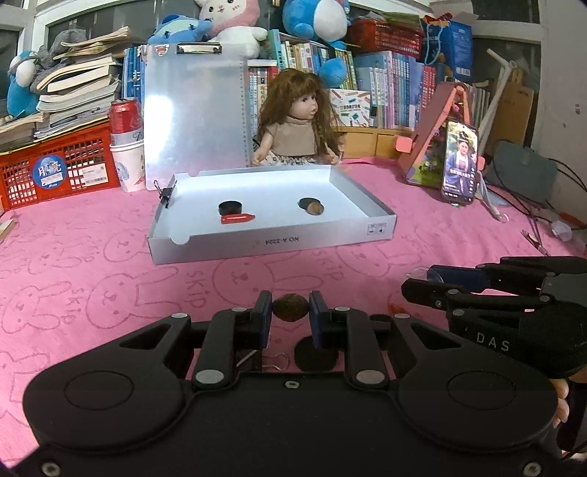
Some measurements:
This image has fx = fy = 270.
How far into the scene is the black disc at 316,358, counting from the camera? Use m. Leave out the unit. 0.188
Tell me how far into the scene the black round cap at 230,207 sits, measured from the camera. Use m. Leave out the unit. 0.385
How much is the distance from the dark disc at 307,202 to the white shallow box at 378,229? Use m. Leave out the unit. 0.130
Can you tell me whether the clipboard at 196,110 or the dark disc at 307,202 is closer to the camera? dark disc
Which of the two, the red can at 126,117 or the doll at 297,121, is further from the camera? doll
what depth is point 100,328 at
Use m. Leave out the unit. 0.193
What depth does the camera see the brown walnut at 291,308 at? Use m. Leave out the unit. 0.141
